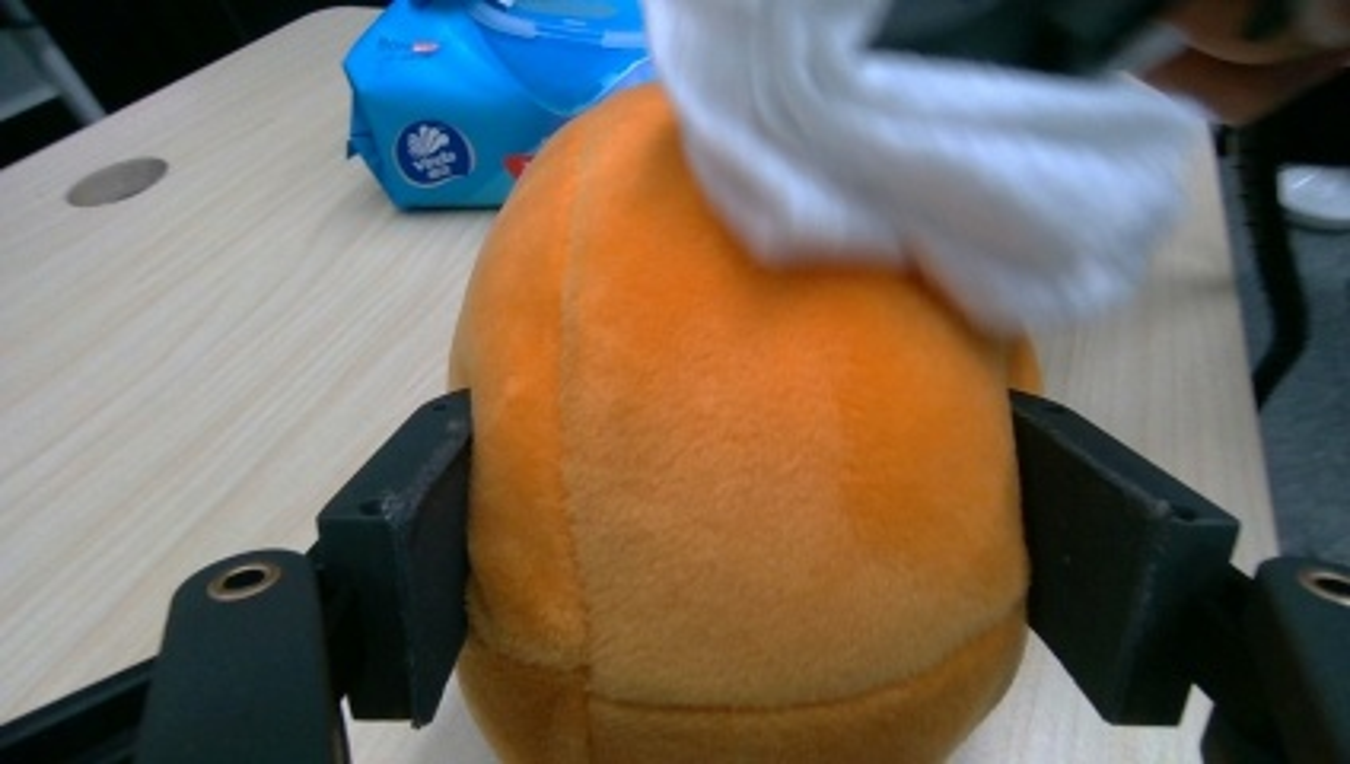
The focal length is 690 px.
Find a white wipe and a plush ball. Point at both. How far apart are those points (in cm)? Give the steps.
White wipe: pixel (982, 173), depth ≈ 6.8 cm
Plush ball: pixel (746, 555), depth ≈ 6.5 cm
Gap in the image plane ≈ 4.4 cm
Depth gap = 6.8 - 6.5 = 0.3 cm
Total distance = sqrt(gap in the image plane^2 + depth gap^2) = sqrt(4.4^2 + 0.3^2) = 4.4 cm
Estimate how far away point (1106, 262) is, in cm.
7.4
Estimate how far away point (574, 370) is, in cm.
7.2
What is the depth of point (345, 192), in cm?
33.8
